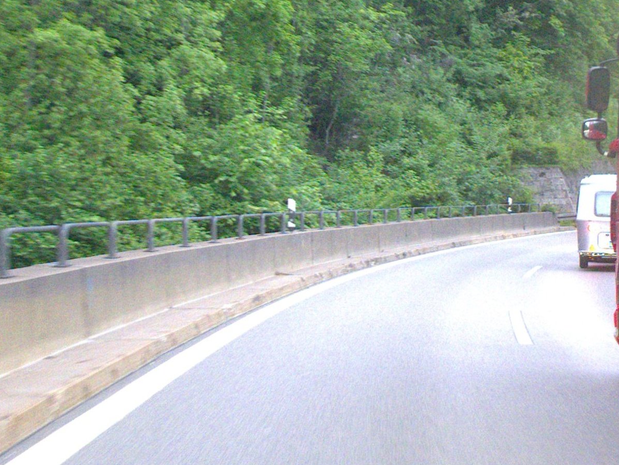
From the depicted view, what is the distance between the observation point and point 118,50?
65577 millimetres

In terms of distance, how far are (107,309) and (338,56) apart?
6240 centimetres

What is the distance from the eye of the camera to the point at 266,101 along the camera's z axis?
6381 cm

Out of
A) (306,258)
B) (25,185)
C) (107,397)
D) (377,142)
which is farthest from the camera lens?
(377,142)

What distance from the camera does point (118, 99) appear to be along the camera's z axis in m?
52.6

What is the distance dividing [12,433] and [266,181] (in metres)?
48.1

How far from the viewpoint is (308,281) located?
2923cm

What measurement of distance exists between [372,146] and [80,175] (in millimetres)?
30834

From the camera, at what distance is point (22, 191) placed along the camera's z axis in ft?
165

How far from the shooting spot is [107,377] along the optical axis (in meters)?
13.7

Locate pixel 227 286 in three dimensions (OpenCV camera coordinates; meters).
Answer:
(-1.18, 0.77, 25.50)

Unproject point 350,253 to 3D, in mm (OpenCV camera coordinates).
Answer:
(921, 459, 40001)

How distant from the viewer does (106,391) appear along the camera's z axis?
13.6 metres

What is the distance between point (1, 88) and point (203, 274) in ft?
98.3

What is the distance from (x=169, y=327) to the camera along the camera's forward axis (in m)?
18.7

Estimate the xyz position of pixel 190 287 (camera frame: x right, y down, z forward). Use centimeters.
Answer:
(-151, 70, 2270)

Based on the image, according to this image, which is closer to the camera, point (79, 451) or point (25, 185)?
point (79, 451)

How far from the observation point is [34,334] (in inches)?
567

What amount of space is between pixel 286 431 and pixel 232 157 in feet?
151

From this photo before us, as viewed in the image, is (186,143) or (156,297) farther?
(186,143)

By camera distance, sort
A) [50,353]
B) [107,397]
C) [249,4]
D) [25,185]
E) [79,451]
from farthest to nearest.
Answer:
[249,4], [25,185], [50,353], [107,397], [79,451]

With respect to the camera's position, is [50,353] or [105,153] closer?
[50,353]

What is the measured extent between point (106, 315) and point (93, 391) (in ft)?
14.5
